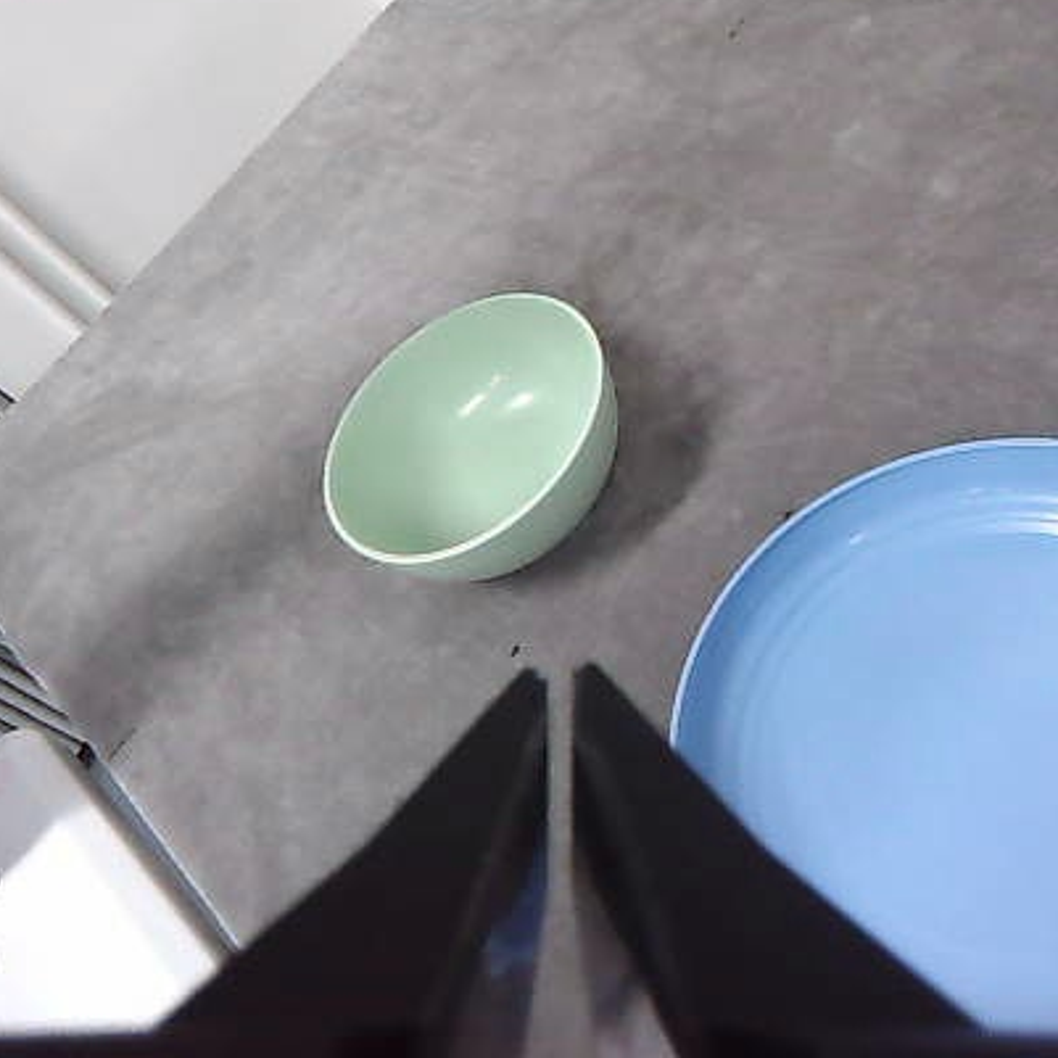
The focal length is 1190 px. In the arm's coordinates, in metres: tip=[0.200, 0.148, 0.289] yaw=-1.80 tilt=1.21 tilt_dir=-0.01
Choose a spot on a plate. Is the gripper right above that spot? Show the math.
Plate: at (1027, 734)
Where the gripper would land: below the picture
Error right in the picture ~ 0.020 m
Error up in the picture ~ 0.120 m
Picture right, in the arm's axes = (cos(yaw), sin(yaw)) = (cos(-1.80), sin(-1.80)) = (-0.227, -0.974)
Picture up, in the arm's axes = (-sin(yaw), cos(yaw)) = (0.974, -0.227)
Move = error right * picture right + error up * picture up = 0.020 * (-0.227, -0.974) + 0.120 * (0.974, -0.227) = (0.112, -0.047) m
Target = tip + move = (0.200, 0.148) + (0.112, -0.047) = (0.312, 0.101) m
Distance to move = sqrt(0.112**2 + (-0.047)**2) = 0.121 m
Lined up (within 0.02 m)? 0.121 >= 0.02, so no
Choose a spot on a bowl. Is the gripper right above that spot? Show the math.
Bowl: at (470, 436)
Where the gripper would land: below the picture
Error right in the picture ~ -0.180 m
Error up in the picture ~ 0.322 m
Picture right, in the arm's axes = (cos(yaw), sin(yaw)) = (cos(-1.80), sin(-1.80)) = (-0.227, -0.974)
Picture up, in the arm's axes = (-sin(yaw), cos(yaw)) = (0.974, -0.227)
Move = error right * picture right + error up * picture up = -0.180 * (-0.227, -0.974) + 0.322 * (0.974, -0.227) = (0.354, 0.102) m
Target = tip + move = (0.200, 0.148) + (0.354, 0.102) = (0.554, 0.250) m
Distance to move = sqrt(0.354**2 + 0.102**2) = 0.368 m
Lined up (within 0.02 m)? 0.368 >= 0.02, so no
